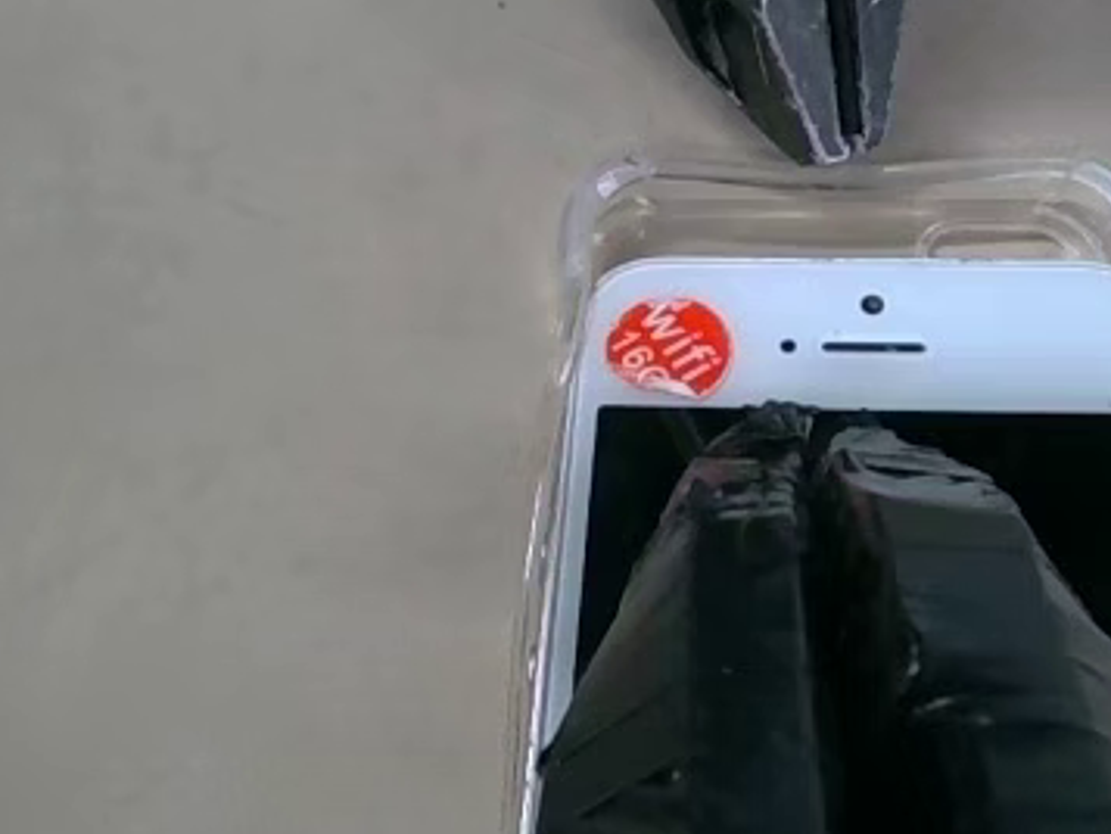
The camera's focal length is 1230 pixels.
Q: Which way should the gripper drift, left or right, to steer clear of the white smartphone?
A: left
Q: If you had to point to where the white smartphone is, would you point right or left of centre?
A: right
